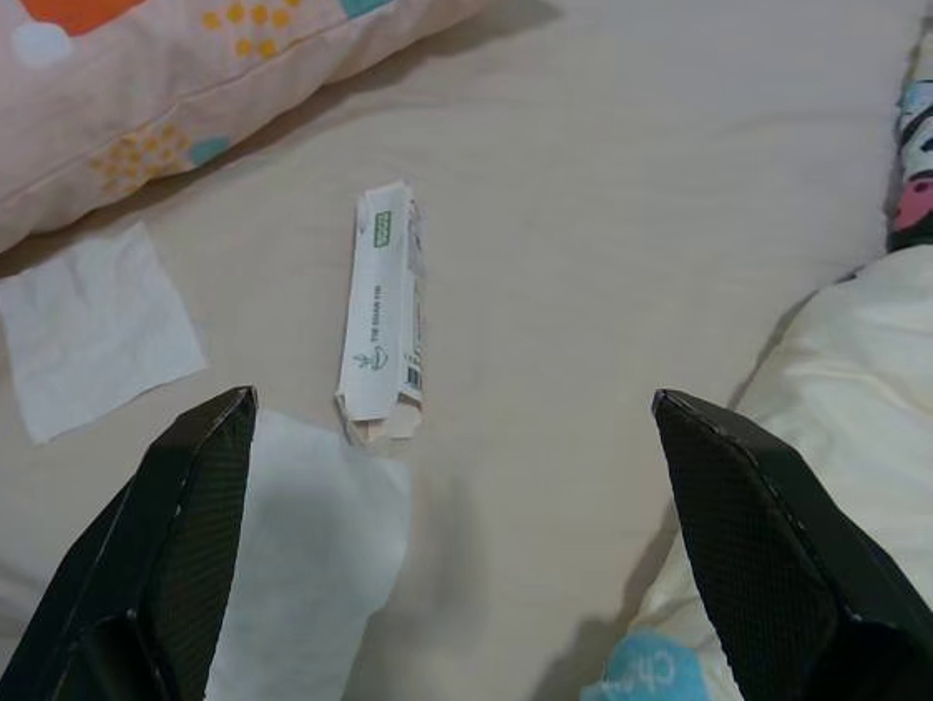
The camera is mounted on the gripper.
> So that the arms' paths don't cross, which object should the right-hand arm in the image handle, the packaging or the white tissue? Answer in JSON.
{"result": "the packaging"}
> If the white tissue must end up exactly halfway across the photo, which way does it travel, right or left? Answer in JSON.
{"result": "right"}
